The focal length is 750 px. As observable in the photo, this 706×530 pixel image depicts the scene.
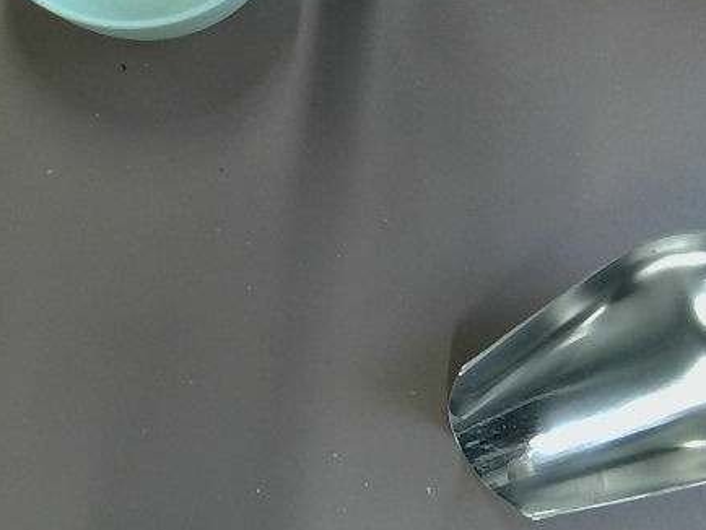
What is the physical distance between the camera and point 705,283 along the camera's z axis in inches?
12.01

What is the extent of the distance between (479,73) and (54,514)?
274 millimetres

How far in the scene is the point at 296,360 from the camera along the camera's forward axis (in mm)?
333

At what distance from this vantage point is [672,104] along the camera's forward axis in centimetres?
34.5

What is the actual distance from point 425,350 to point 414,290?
0.089 feet

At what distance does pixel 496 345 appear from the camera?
320 millimetres

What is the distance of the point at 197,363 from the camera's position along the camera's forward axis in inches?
13.10

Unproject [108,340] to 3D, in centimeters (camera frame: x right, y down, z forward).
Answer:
(-11.0, 3.4, 33.3)

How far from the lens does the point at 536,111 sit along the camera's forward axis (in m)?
0.344

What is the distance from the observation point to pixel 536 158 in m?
0.342

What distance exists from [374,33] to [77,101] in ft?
0.458

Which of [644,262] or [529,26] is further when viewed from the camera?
[529,26]

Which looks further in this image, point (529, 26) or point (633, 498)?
point (529, 26)

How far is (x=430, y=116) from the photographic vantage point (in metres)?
0.343

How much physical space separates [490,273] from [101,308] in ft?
0.574

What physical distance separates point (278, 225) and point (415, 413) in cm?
10.4

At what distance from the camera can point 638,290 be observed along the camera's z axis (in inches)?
12.14

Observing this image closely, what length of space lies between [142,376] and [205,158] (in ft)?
0.336

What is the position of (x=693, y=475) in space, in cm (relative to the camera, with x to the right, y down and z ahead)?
(13.8, 8.6, 30.8)

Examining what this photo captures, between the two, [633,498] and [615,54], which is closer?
[633,498]

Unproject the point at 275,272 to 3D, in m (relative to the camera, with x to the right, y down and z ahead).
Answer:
(-0.035, 0.003, 0.337)
